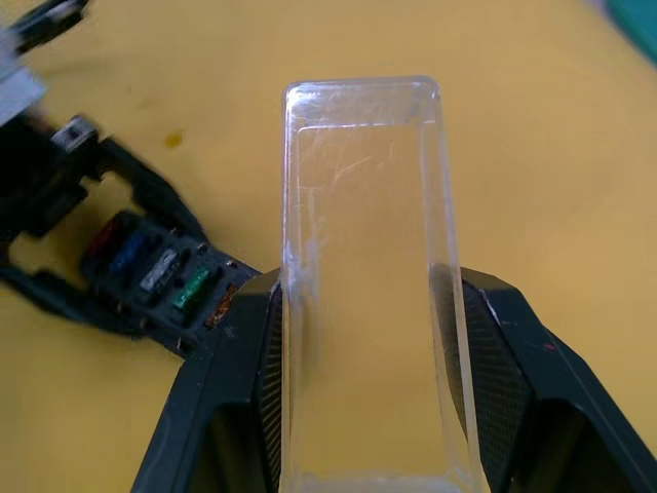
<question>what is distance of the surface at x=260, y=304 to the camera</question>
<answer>7.4 cm</answer>
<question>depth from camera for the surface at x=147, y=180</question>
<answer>19.9 cm</answer>
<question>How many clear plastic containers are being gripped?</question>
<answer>One</answer>
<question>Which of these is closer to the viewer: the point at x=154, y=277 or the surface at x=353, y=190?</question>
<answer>The surface at x=353, y=190</answer>
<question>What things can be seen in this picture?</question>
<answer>A clear plastic case, dark gripper jaws, a black holder with colorful pieces, another black gripper-like device, a yellow surface, and a teal object in the corner</answer>
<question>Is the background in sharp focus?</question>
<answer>No, it looks soft and blurry</answer>
